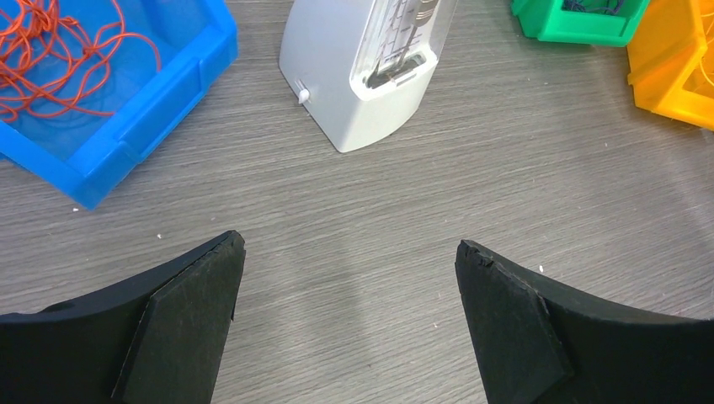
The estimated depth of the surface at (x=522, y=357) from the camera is 3.5 inches.
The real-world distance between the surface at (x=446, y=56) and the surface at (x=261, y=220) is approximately 9.8 inches.
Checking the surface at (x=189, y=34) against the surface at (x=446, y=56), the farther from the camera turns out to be the surface at (x=446, y=56).
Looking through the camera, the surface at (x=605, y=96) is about 16.1 inches away.
